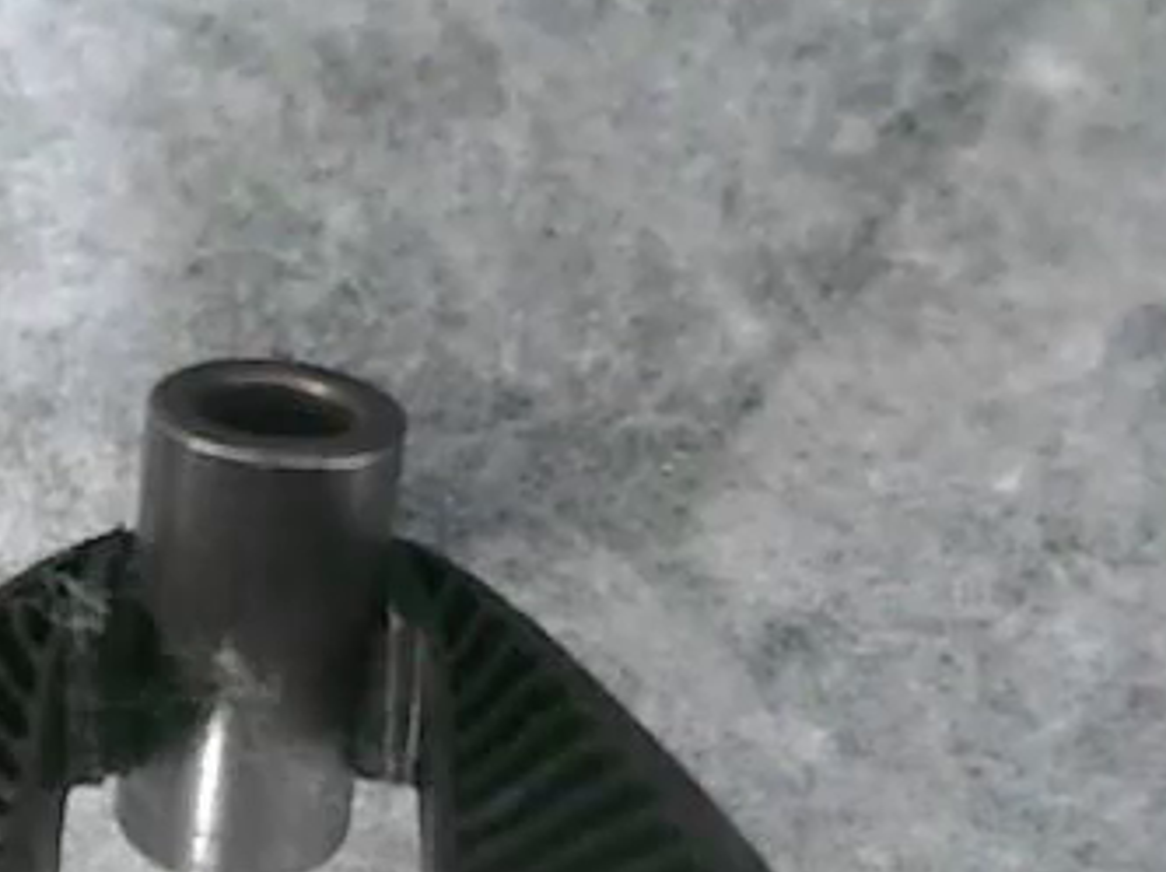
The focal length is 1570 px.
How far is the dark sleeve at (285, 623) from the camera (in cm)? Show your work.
True size ~ 1.7 cm
Edges: (156, 616), (390, 630)
Apparent size = sqrt((390 - 156)**2 + (630 - 616)**2) = 234 px
Distance from the camera = focal length * true size / apparent size = 1570 * 1.7 / 234 = 11.4 cm
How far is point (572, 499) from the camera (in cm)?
13.0
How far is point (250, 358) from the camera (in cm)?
12.5
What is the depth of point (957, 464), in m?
0.127
